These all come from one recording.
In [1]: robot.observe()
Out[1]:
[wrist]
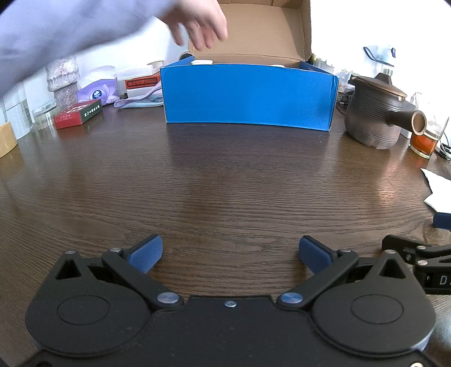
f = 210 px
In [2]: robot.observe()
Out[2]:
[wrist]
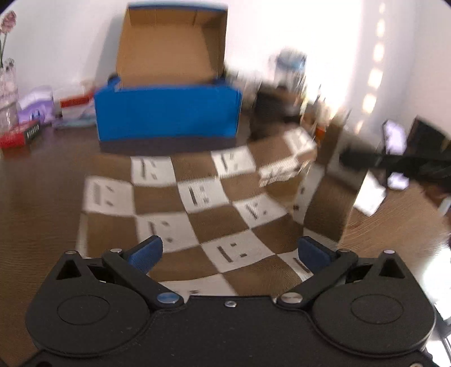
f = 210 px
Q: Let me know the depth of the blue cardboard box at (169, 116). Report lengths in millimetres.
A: 379 mm
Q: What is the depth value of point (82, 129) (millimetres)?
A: 411 mm
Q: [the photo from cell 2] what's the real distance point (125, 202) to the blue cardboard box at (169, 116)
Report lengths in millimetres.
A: 221 mm
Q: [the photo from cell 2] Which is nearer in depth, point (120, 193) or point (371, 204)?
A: point (120, 193)
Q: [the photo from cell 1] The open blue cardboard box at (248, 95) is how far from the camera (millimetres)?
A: 306 mm
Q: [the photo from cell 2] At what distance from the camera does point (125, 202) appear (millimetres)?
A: 220 mm
